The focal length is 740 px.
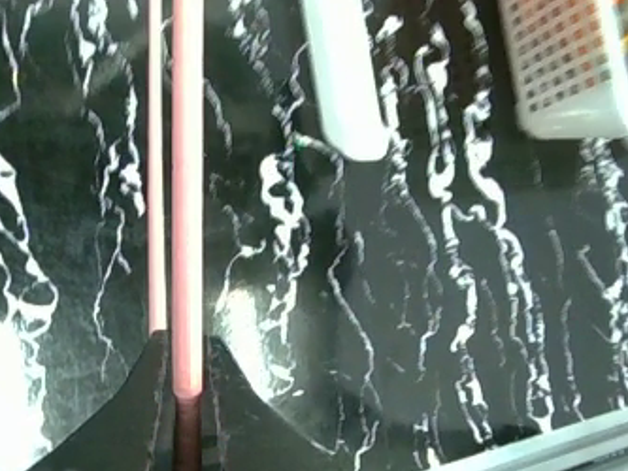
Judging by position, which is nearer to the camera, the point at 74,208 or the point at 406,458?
the point at 74,208

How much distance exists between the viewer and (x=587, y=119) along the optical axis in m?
0.50

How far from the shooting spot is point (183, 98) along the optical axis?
104 mm

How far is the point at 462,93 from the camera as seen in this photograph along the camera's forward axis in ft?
1.76

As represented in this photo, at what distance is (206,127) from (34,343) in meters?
0.15

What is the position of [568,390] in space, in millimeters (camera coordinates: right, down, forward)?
(179, 112, 552)

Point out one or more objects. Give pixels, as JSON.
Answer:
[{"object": "bare pink hanger", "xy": [187, 74]}]

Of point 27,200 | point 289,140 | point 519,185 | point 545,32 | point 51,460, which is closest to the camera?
point 51,460

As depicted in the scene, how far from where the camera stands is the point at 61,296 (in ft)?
1.16

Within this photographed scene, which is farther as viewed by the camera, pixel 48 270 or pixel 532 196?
pixel 532 196

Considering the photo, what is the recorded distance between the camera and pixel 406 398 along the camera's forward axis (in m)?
0.47

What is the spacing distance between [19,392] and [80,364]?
0.03m

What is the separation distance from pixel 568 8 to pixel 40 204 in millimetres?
349

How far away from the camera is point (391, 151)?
0.49 m

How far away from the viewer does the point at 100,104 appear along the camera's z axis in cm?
37.9

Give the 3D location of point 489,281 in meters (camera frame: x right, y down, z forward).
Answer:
(0.117, 0.032, 0.523)

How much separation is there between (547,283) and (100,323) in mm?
335

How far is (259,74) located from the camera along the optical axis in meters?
0.44
